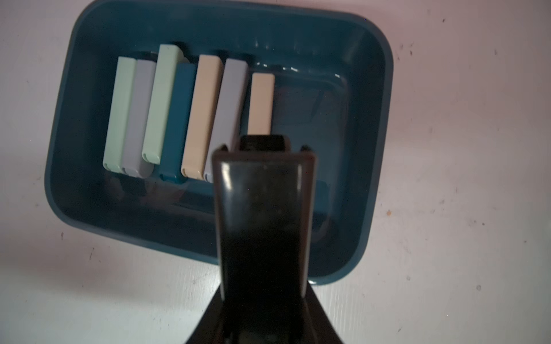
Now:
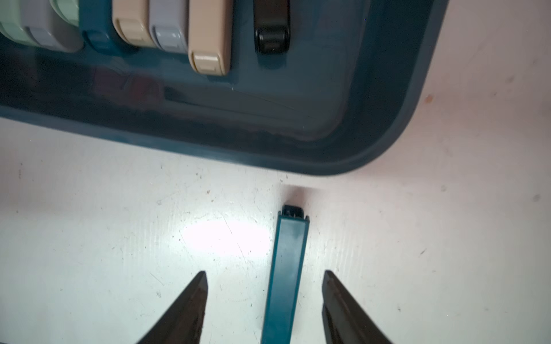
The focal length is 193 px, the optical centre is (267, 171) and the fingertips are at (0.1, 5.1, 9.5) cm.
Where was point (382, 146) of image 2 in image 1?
[351, 266]
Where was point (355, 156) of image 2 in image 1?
[334, 273]
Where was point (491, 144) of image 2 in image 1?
[437, 246]
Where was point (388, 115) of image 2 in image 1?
[354, 244]
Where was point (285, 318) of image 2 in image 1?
out of view
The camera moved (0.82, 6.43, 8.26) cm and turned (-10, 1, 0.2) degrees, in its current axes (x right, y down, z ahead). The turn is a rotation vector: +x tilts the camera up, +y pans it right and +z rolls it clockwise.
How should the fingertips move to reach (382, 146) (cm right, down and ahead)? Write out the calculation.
Match in image 1: (351, 266)
Lens distortion: small, but non-square pixels can throw off triangulation
Estimated depth ≈ 11.0 cm
Right of the camera = (x - centre x) × depth / focal length = (382 - 267) × 11.0 / 193 = 6.6 cm
Down from the camera = (y - centre y) × depth / focal length = (146 - 171) × 11.0 / 193 = -1.4 cm
Offset = (right, down, depth) - fingertips = (6.6, -1.4, 11.0) - (0.1, 5.1, 9.5) = (6.5, -6.5, 1.5) cm
If I closed now, would that point be between the fingertips? no
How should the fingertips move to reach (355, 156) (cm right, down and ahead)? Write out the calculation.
Match in image 1: (334, 273)
Lens distortion: small, but non-square pixels can throw off triangulation
Estimated depth ≈ 11.5 cm
Right of the camera = (x - centre x) × depth / focal length = (355 - 267) × 11.5 / 193 = 5.2 cm
Down from the camera = (y - centre y) × depth / focal length = (156 - 171) × 11.5 / 193 = -0.9 cm
Offset = (right, down, depth) - fingertips = (5.2, -0.9, 11.5) - (0.1, 5.1, 9.5) = (5.1, -6.0, 2.0) cm
If I closed now, would that point be between the fingertips? no
